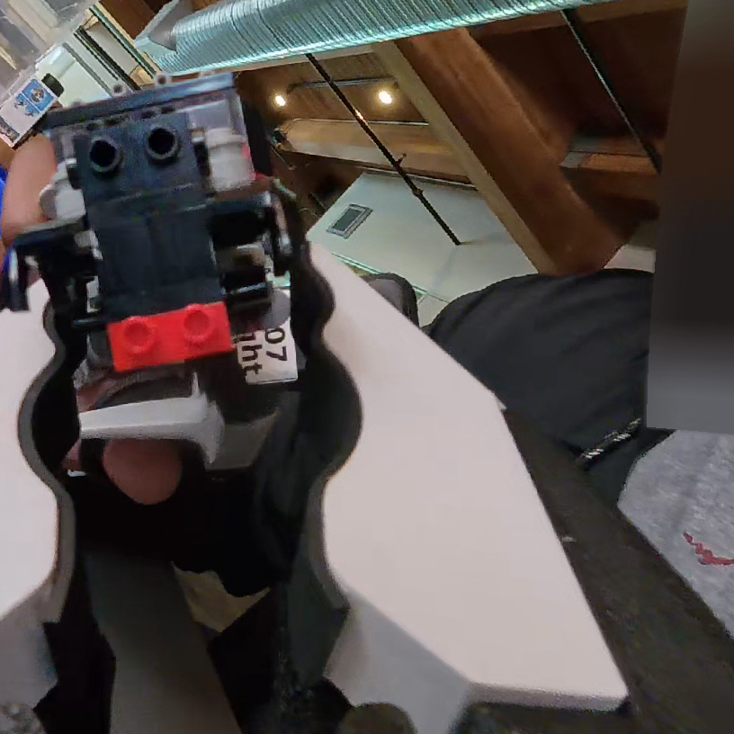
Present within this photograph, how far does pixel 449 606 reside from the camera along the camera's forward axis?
2.93 inches

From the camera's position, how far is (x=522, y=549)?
0.270 feet

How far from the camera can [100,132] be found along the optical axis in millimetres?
102

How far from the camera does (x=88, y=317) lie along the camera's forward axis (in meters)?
0.113

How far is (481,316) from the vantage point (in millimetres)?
480

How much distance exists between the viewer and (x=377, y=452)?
9.1cm

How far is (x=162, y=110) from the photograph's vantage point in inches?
4.45

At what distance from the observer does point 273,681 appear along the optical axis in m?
0.380
